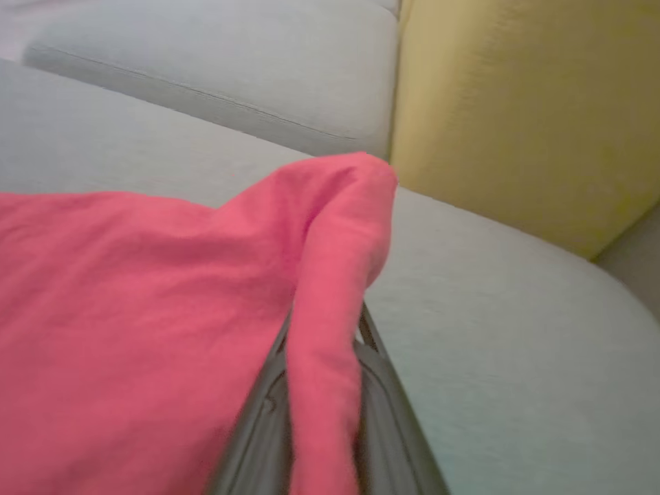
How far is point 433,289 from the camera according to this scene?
0.248m

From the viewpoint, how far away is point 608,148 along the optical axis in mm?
376

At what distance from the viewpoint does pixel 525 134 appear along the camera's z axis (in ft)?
1.256

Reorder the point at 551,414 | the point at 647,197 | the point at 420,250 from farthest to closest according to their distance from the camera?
the point at 647,197
the point at 420,250
the point at 551,414

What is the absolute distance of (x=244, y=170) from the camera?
29.7 centimetres

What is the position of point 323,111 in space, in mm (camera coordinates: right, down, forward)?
(-10, -198, 512)

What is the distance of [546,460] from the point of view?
17.6 cm

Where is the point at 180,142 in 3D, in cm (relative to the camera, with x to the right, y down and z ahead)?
(-13.1, -9.1, 30.1)

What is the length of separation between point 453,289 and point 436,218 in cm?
10.8

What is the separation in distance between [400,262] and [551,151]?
0.261 m

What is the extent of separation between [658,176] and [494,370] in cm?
36.8

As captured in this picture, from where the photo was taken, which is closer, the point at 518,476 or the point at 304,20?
the point at 518,476

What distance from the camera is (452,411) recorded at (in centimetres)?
18.0

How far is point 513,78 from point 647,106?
0.454 ft

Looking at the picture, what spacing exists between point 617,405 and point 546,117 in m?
0.287

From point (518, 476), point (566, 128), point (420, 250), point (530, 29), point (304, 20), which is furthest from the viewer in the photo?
point (304, 20)

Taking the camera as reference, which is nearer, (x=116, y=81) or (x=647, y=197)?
(x=647, y=197)

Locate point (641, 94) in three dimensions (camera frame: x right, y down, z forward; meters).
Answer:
(0.308, -0.152, 0.340)

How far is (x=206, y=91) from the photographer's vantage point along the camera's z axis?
0.470m

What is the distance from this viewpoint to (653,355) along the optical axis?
11.64 inches

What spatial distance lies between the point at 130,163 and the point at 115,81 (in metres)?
0.304

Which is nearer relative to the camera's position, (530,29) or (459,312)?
(459,312)

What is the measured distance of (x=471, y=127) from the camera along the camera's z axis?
1.301ft
